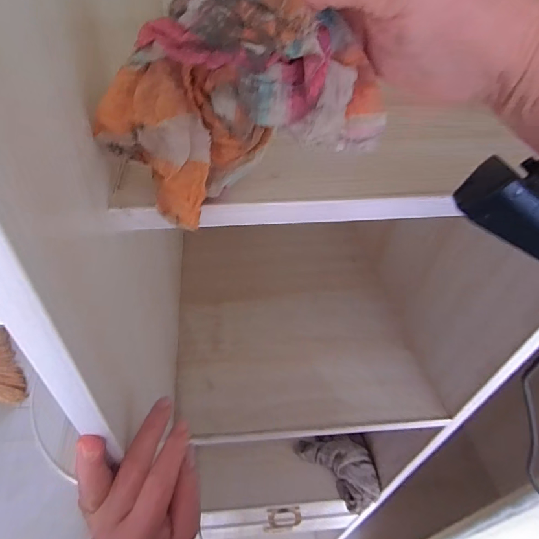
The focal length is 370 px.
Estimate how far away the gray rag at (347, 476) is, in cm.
80.8
